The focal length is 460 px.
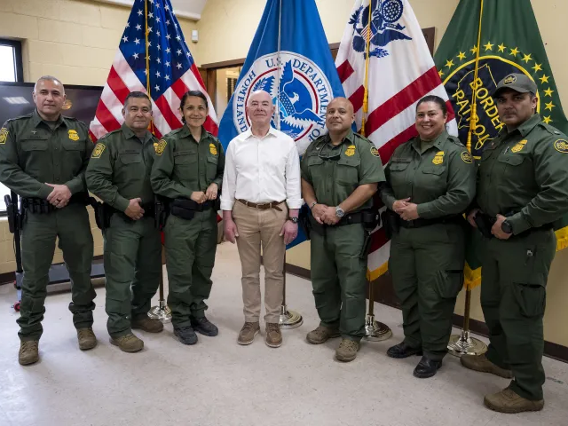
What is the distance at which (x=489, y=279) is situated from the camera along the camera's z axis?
247 centimetres

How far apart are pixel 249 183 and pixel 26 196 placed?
1.34 m

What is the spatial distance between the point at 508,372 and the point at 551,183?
121cm

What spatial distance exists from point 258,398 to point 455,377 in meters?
1.16

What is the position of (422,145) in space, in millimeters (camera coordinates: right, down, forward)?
(797, -392, 2679)

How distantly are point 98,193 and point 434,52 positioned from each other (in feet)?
8.21

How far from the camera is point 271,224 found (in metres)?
2.96

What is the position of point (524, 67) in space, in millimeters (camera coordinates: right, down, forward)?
(1385, -839, 2674)

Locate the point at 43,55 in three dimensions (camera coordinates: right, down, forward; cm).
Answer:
(-226, -149, 433)

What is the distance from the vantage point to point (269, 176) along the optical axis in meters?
2.92

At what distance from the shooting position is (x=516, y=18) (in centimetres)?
269

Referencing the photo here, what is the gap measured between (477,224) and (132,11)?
2.84m

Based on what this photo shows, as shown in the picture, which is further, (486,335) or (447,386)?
(486,335)

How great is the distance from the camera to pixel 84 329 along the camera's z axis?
3.06 m

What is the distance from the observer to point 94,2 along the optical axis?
4.61 m

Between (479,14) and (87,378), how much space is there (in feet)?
10.3

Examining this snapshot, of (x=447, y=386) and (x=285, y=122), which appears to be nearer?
(x=447, y=386)

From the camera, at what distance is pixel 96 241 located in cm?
485

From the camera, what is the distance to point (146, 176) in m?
2.98

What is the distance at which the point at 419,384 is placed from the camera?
8.60 feet
